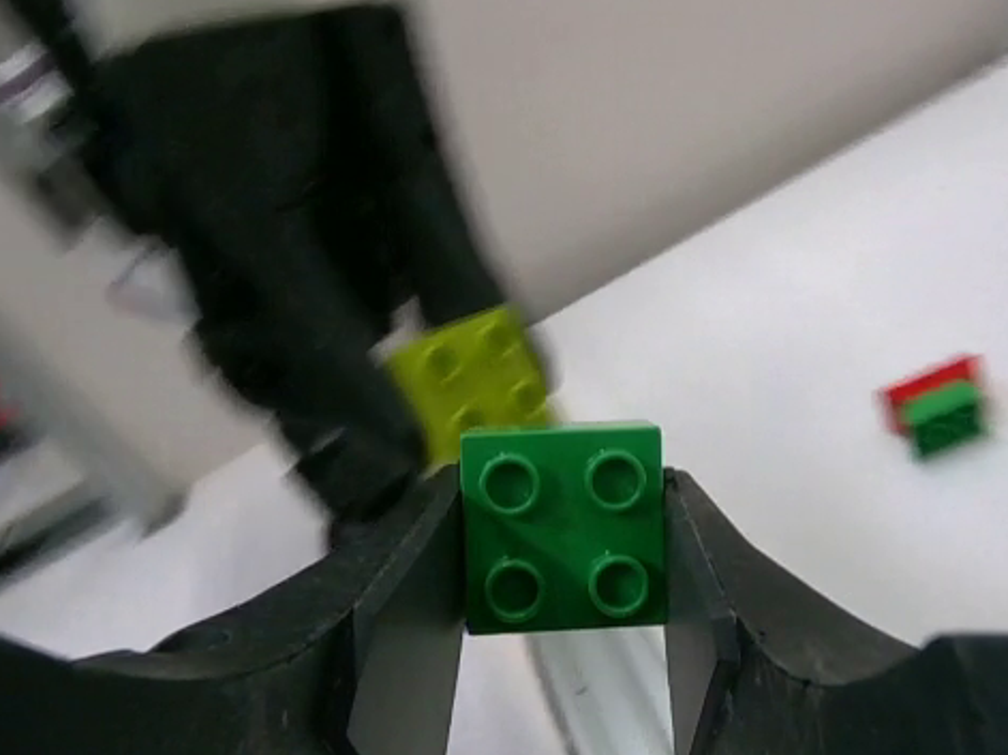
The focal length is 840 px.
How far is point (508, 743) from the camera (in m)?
0.46
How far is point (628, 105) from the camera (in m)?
0.83
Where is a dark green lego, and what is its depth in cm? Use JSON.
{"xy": [944, 418], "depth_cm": 49.3}
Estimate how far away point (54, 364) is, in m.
0.75
